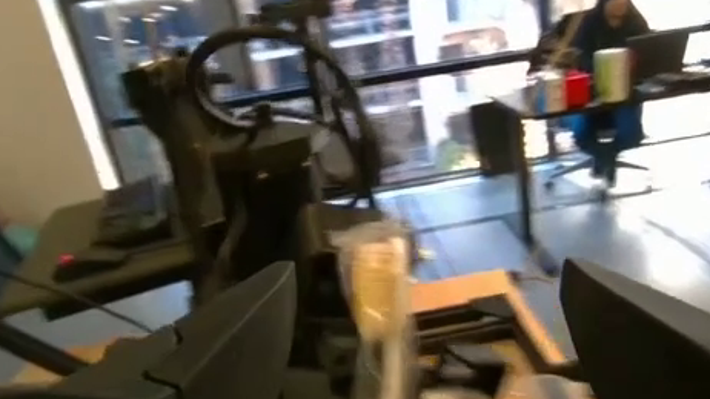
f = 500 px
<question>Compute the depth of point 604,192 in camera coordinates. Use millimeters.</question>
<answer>3221</answer>
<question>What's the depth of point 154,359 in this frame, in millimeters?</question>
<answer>66</answer>
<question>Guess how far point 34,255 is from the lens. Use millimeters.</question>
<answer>1044</answer>
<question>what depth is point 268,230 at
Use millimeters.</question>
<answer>275</answer>
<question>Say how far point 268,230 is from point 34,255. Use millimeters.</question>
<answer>978</answer>
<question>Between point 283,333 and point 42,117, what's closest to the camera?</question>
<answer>point 283,333</answer>
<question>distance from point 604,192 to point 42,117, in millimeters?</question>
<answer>3723</answer>
